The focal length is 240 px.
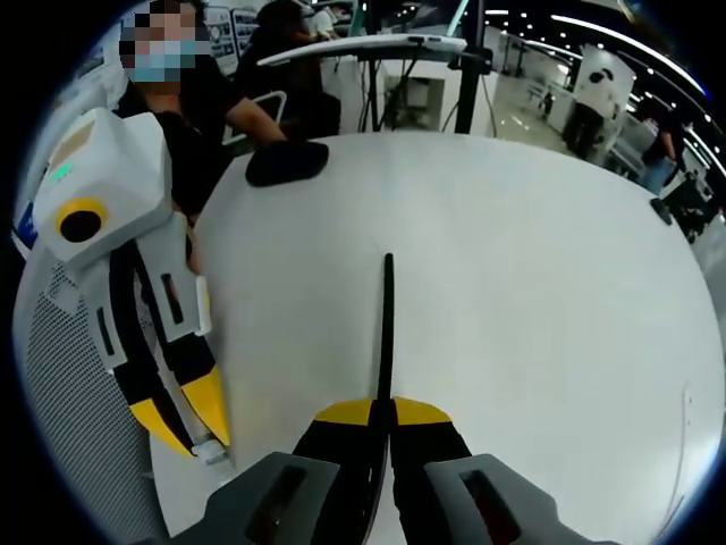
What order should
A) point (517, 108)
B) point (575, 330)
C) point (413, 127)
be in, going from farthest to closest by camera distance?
point (517, 108) → point (413, 127) → point (575, 330)

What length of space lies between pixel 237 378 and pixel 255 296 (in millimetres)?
62

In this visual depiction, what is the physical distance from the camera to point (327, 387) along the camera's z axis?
130 mm

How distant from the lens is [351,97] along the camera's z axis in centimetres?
109.0

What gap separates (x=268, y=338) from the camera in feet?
0.480

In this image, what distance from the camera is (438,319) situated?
0.151m

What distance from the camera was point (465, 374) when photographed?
0.132 metres

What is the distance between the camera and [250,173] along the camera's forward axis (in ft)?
0.755

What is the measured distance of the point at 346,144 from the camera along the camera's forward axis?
27.5 cm

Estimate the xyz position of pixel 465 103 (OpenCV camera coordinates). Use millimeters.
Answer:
(186, -361, 361)

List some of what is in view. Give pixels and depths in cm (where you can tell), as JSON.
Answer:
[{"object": "gland", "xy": [213, 455], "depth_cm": 8.8}, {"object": "cable", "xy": [386, 324]}, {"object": "person", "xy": [228, 114]}]

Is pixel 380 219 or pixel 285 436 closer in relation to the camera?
pixel 285 436

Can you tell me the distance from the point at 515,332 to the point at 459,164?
0.205 m

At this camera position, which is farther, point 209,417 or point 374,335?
point 374,335

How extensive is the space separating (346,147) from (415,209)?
146 millimetres

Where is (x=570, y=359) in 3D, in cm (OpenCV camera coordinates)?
(14.6, 5.7, 12.8)

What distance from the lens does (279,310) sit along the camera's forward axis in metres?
0.157

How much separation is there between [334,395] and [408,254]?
112mm
